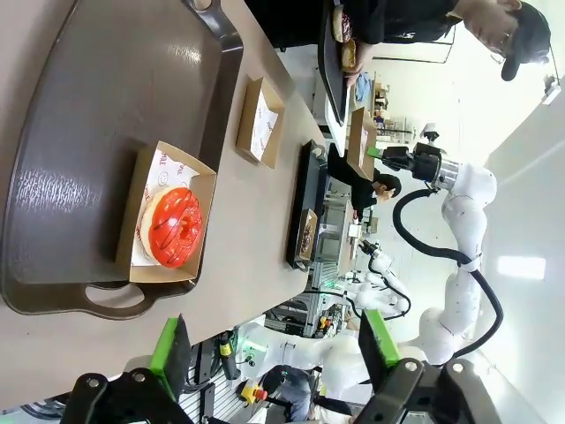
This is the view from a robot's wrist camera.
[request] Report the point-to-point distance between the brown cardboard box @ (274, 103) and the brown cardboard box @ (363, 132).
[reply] 199 millimeters.
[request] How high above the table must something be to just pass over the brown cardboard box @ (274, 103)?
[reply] 25 millimeters.
